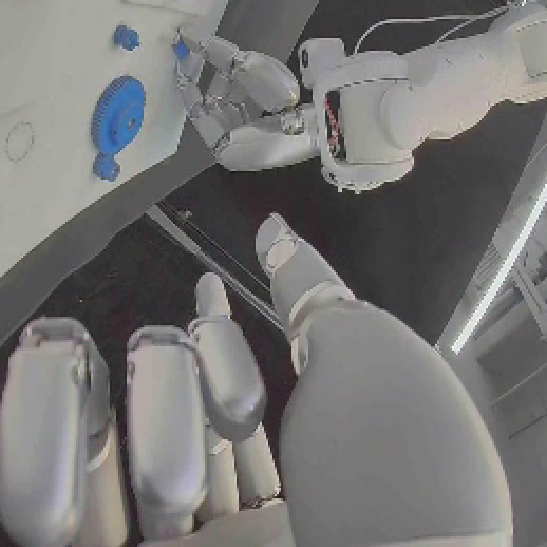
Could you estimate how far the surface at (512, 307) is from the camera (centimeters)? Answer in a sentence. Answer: The surface at (512, 307) has a depth from the camera of 220.8 cm.
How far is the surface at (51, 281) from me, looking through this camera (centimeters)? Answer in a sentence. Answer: Along the camera's viewing axis, the surface at (51, 281) is 26.2 cm out.
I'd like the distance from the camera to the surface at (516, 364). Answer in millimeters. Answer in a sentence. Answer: The surface at (516, 364) sits 2055 mm from the camera.
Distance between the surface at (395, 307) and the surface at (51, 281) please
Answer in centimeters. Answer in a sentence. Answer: The estimated distance from the surface at (51, 281) to the surface at (395, 307) is 112.4 cm.
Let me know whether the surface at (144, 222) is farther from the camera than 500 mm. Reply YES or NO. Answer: YES
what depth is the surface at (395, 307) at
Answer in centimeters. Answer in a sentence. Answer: In camera coordinates, the surface at (395, 307) has a depth of 110.0 cm.
